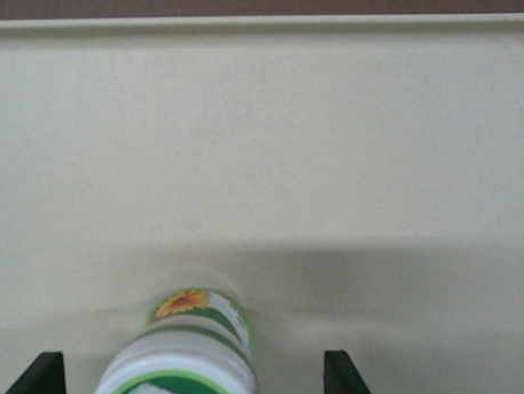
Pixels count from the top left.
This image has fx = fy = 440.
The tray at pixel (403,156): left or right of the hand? The lateral correction needed for the tray at pixel (403,156) is to the right.
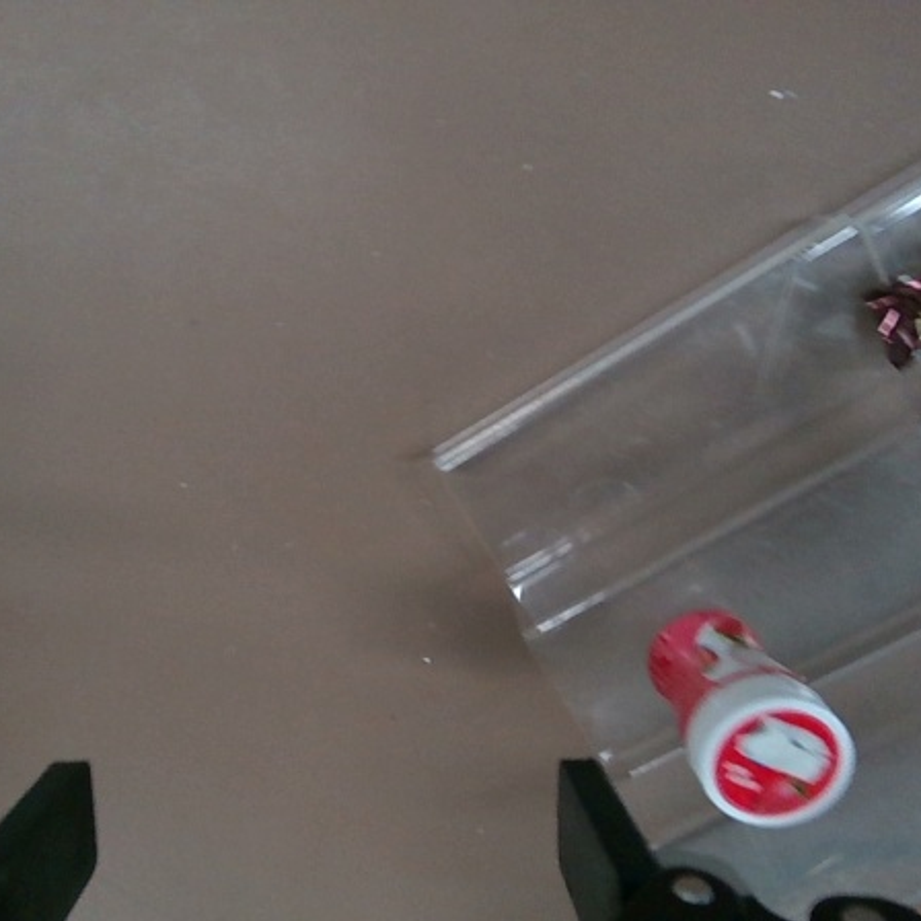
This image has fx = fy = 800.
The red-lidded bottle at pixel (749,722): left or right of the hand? The lateral correction needed for the red-lidded bottle at pixel (749,722) is to the right.
